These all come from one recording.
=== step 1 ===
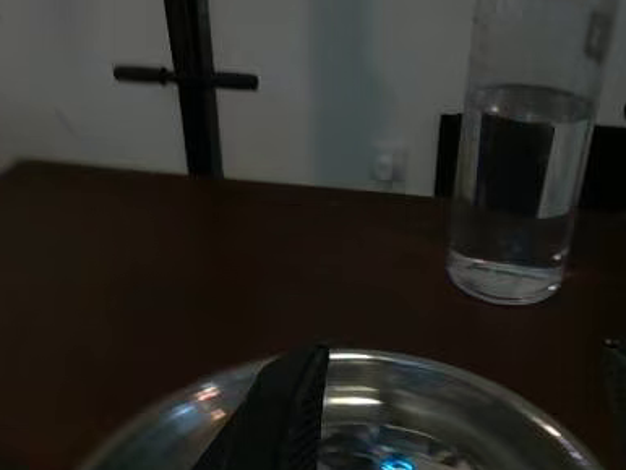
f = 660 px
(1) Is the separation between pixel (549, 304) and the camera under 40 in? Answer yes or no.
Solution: yes
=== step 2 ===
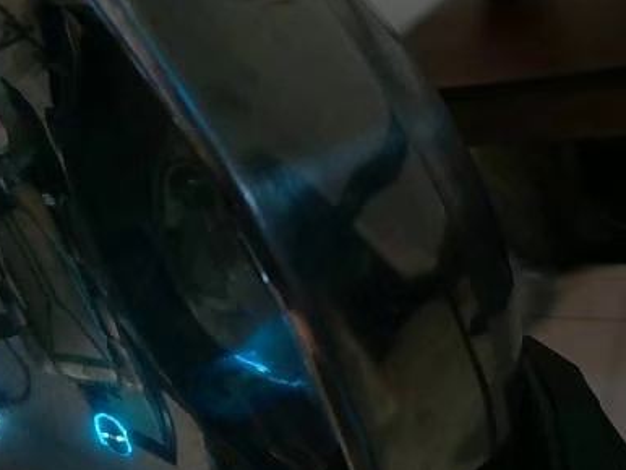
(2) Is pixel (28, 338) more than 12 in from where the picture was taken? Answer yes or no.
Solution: no
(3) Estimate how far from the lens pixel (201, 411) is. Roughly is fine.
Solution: around 7 in
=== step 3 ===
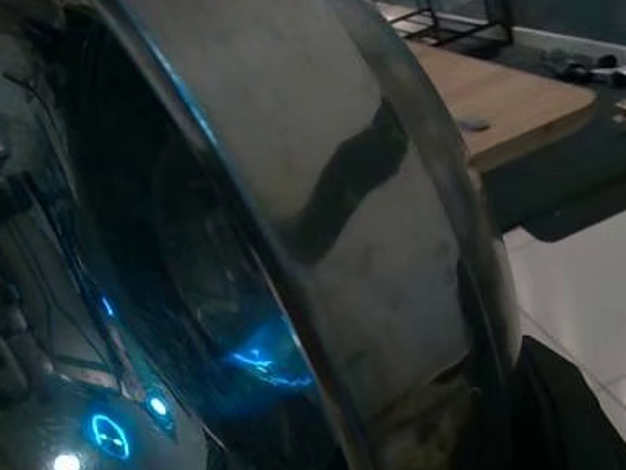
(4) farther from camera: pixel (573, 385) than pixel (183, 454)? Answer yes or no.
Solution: no
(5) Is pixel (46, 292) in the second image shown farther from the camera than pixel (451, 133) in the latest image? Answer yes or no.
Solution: yes
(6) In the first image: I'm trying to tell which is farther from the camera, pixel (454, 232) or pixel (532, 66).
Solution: pixel (454, 232)
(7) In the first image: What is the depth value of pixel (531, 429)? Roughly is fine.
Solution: around 9 in
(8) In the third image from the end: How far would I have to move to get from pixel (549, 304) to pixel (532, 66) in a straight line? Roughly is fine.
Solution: around 6 in
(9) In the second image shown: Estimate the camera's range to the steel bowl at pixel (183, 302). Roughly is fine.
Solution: around 7 in
